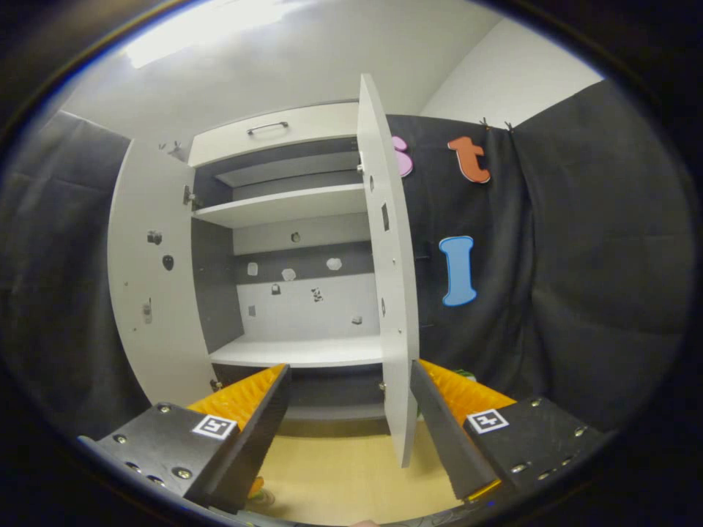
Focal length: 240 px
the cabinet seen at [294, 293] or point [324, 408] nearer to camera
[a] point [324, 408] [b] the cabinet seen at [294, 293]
[a]

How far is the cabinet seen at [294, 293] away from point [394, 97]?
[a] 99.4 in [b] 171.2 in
[a]

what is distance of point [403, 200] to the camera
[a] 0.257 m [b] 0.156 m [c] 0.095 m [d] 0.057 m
[a]

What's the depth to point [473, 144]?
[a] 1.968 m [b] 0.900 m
[b]

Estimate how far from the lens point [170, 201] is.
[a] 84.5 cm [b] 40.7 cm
[b]

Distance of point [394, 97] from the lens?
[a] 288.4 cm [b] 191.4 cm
[b]

